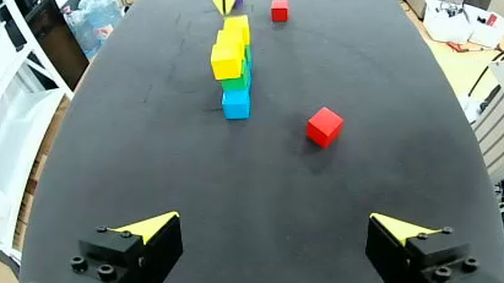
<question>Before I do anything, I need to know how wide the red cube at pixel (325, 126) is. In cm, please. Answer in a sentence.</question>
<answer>The width of the red cube at pixel (325, 126) is 4.2 centimeters.</answer>
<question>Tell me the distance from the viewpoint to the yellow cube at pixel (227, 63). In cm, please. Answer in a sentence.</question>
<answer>The range from the camera to the yellow cube at pixel (227, 63) is 28.1 centimeters.</answer>
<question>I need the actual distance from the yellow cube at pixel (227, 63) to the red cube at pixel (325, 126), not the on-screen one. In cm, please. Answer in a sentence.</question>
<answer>The real-world distance between the yellow cube at pixel (227, 63) and the red cube at pixel (325, 126) is approximately 13.2 centimeters.</answer>
